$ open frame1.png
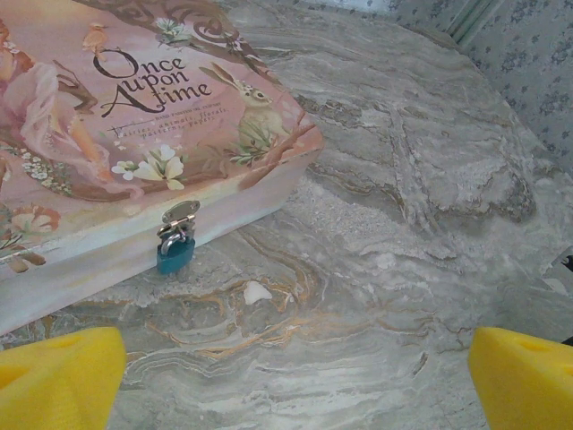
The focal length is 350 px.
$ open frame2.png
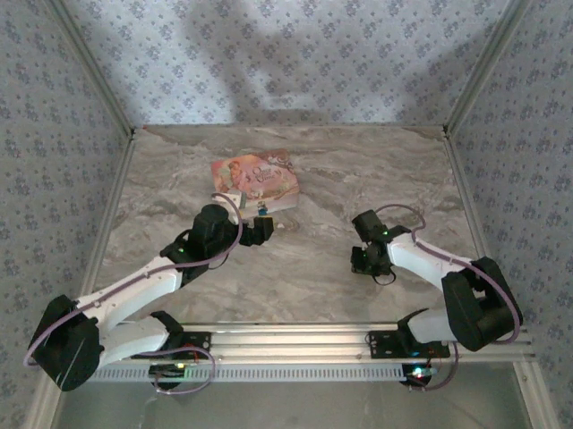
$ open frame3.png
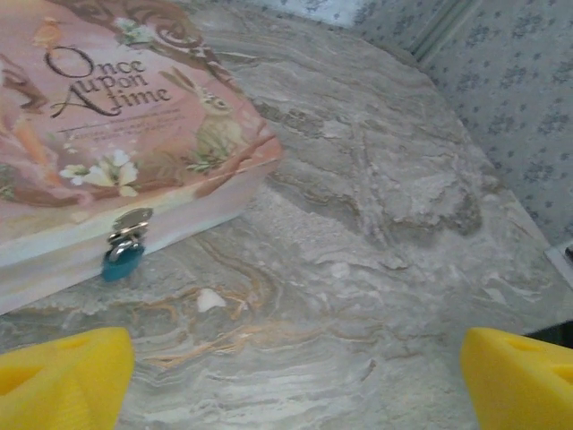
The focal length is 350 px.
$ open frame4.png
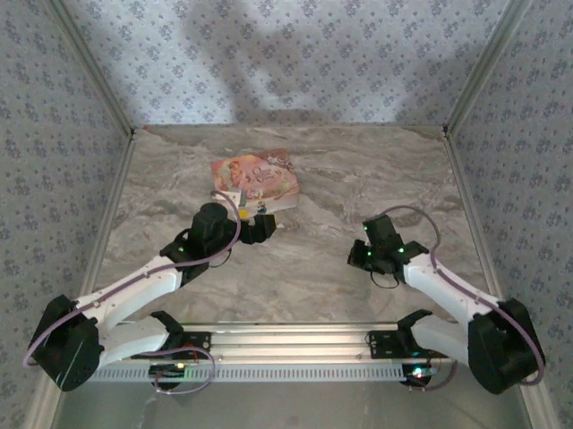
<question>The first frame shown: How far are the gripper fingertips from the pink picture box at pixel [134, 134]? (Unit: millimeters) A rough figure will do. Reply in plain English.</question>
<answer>164 millimetres.</answer>
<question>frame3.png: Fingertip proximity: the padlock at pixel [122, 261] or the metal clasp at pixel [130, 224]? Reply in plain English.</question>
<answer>It's the metal clasp that's closer.</answer>
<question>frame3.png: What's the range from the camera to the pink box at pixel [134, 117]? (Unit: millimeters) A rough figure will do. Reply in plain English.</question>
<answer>It's about 217 millimetres away.</answer>
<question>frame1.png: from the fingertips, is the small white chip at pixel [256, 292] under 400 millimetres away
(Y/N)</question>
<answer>Y</answer>
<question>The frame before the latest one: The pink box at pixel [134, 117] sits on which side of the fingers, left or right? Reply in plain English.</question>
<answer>Left, no doubt.</answer>
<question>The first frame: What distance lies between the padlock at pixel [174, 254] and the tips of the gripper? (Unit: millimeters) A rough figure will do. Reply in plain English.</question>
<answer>I'd put it at 151 millimetres.</answer>
